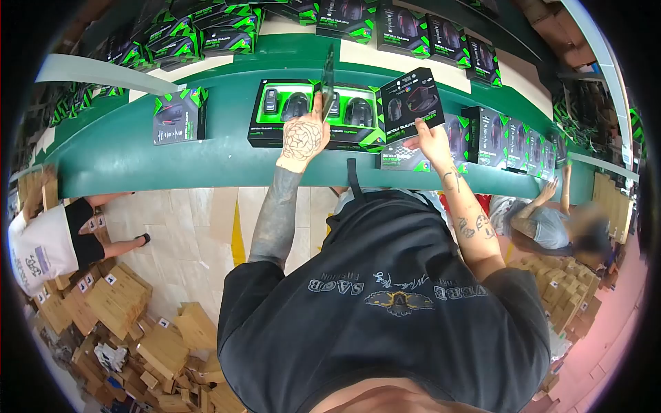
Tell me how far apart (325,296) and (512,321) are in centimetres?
23.5

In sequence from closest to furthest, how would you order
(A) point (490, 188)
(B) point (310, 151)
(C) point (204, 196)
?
1. (B) point (310, 151)
2. (A) point (490, 188)
3. (C) point (204, 196)

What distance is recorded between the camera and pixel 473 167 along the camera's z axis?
623 millimetres

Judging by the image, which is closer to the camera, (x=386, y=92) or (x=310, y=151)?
(x=310, y=151)

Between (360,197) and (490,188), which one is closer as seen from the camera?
(360,197)

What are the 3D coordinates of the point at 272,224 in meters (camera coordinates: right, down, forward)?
(-0.113, 0.023, 0.385)

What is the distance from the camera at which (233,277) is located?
1.127 feet

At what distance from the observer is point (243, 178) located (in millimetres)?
557

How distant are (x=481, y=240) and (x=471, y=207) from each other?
0.066 metres

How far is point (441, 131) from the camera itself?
35.2cm

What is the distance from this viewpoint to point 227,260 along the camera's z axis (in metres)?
1.377

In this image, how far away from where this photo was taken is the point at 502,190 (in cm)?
71.0

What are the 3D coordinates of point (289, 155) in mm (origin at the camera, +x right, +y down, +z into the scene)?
(-78, -104, 373)

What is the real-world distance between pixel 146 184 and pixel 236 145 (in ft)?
1.193

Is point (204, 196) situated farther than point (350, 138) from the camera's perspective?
Yes

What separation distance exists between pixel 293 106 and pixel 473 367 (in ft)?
1.880

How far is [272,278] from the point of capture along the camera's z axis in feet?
1.037

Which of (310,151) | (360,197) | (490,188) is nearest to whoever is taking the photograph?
(310,151)

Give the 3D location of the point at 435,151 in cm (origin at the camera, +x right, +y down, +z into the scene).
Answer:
(19.8, -11.6, 35.9)

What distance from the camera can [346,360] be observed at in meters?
0.166

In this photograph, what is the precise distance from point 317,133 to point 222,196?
1118 mm

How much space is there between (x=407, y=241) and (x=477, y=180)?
1.800ft

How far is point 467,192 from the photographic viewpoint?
347mm
